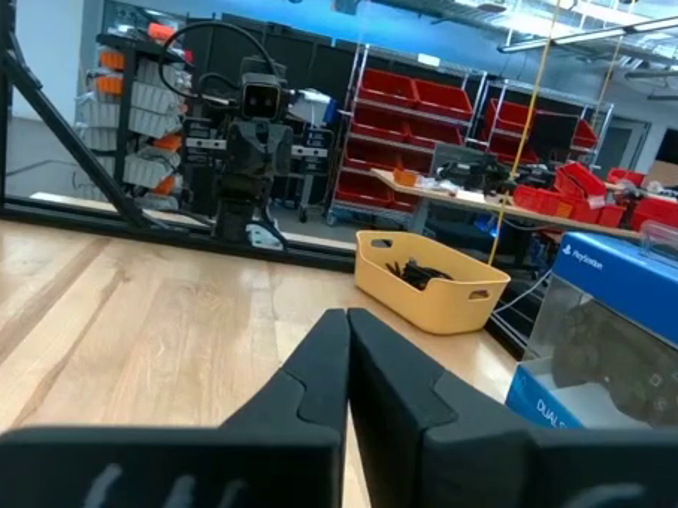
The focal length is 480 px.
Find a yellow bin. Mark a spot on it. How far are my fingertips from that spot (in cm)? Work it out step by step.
Where the fingertips would meet: pixel (343, 325), depth ≈ 10.9 cm
Yellow bin: pixel (448, 308), depth ≈ 58.4 cm
Ahead = object depth − fingertip depth = 58.4 − 10.9 = 47.5 cm
Right of the fingertips ≈ 17.4 cm
Down from the fingertips ≈ 6.1 cm
Straight-line distance = √(ahead² + right² + down²) = √(47.5² + 17.4² + 6.1²) = 51.0 cm
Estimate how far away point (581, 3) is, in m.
4.581
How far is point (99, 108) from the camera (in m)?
2.503
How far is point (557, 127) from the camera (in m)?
3.831
